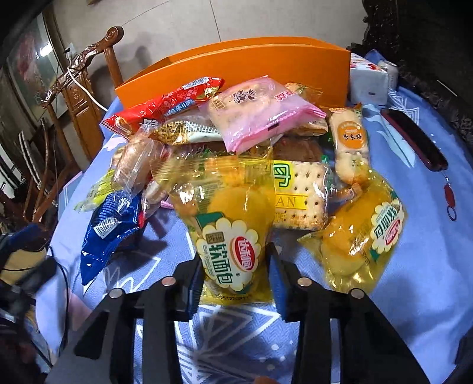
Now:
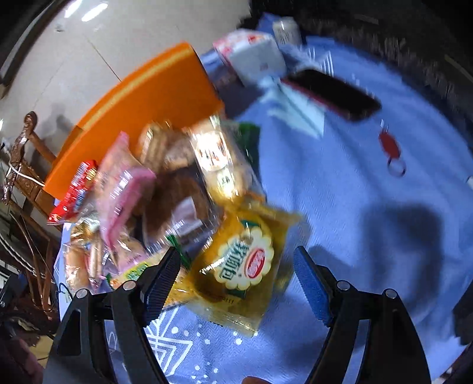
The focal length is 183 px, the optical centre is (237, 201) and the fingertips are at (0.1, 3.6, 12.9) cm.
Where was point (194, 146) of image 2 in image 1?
[334, 122]
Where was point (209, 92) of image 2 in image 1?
[343, 90]
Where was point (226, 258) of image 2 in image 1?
[382, 216]
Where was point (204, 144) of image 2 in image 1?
[344, 125]
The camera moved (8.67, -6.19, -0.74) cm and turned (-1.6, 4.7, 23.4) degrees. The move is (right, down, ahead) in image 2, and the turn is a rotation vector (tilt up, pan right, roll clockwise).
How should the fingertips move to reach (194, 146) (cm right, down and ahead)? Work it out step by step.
Same point in image 1: (334, 122)
Lens distortion: too large to triangulate
Depth by eye ≈ 16.6 cm
Right of the camera ≈ -4.1 cm
Down from the camera ≈ -5.3 cm
From the fingertips = (right, down, depth) - fingertips = (-4.1, -5.3, 16.6) - (0.1, 3.6, 12.9) = (-4.2, -8.9, 3.7) cm
If I closed now, would that point be between the fingertips? no
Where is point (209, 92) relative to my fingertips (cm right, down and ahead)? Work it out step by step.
Same point in image 1: (343, 90)
Lens distortion: too large to triangulate
Depth by eye ≈ 18.5 cm
Right of the camera ≈ -3.3 cm
Down from the camera ≈ -12.7 cm
From the fingertips = (right, down, depth) - fingertips = (-3.3, -12.7, 18.5) - (0.1, 3.6, 12.9) = (-3.4, -16.3, 5.6) cm
If I closed now, would that point be between the fingertips? no
